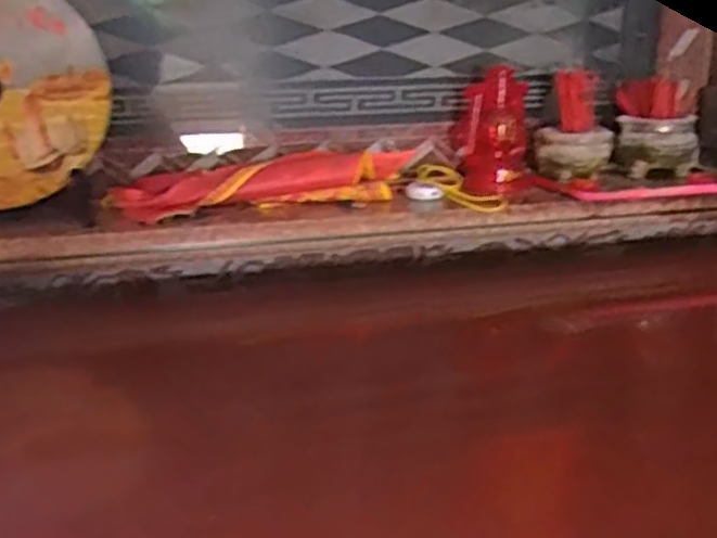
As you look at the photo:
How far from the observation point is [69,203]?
2.967 feet

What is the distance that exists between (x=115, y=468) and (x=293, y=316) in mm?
317

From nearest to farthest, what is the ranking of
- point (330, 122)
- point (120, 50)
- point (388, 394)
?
point (120, 50) < point (330, 122) < point (388, 394)

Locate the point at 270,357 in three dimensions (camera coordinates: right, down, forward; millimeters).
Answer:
(-118, 118, 1014)

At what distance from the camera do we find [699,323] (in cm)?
112.7

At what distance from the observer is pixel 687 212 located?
94.3 centimetres

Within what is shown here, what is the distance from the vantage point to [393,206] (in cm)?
94.2

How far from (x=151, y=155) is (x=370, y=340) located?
384 mm

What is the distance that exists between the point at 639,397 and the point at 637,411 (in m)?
0.022

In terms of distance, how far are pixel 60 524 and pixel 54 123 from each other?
55.1 cm

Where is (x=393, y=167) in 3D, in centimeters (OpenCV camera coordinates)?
(4.6, -13.5, 100.7)

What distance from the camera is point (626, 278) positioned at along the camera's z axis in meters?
0.980

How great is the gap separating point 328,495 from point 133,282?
1.497 feet

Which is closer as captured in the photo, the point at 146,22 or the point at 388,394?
the point at 146,22

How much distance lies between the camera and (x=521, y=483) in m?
1.206

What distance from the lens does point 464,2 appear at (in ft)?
3.316

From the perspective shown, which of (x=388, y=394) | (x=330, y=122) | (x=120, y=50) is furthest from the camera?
(x=388, y=394)

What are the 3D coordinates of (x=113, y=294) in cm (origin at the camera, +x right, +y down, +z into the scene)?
(-30.1, 3.1, 92.8)

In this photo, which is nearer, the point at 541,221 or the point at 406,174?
the point at 541,221

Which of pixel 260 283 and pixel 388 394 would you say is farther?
pixel 388 394

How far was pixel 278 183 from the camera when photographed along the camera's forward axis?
906 millimetres

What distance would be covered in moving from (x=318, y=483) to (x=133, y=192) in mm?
531

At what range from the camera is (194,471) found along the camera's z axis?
106.6 centimetres
